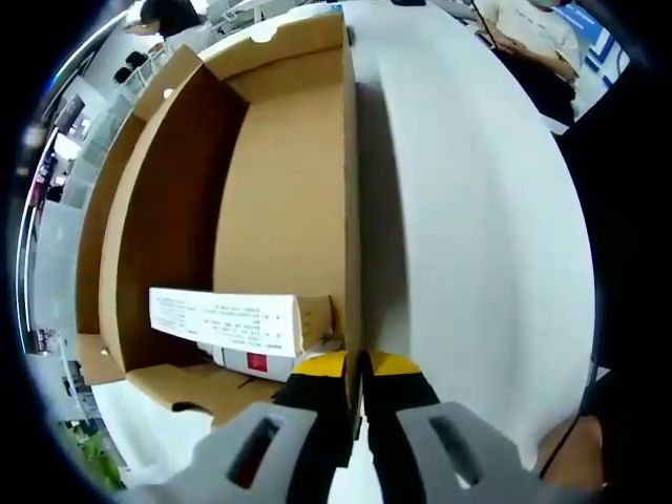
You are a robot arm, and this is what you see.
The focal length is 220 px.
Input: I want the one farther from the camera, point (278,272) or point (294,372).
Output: Point (278,272)
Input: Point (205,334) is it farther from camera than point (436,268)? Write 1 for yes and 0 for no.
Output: 0
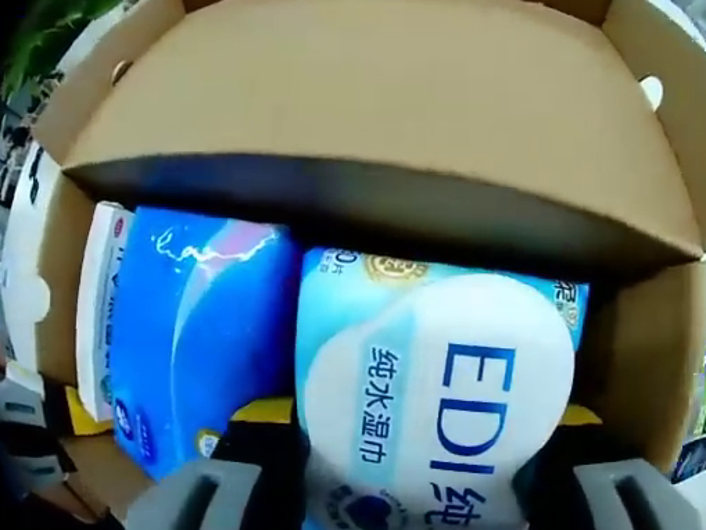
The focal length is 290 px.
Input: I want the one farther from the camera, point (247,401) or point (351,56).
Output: Point (247,401)
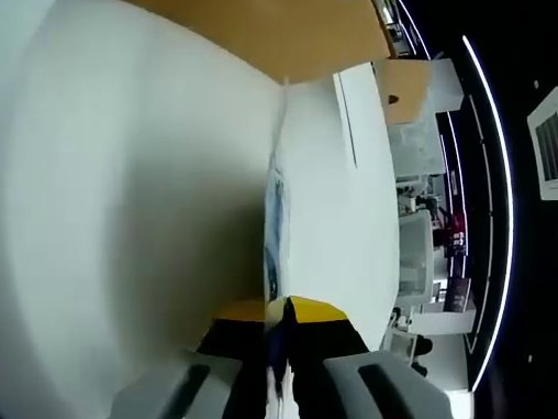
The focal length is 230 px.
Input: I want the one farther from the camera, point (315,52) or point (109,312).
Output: Point (315,52)
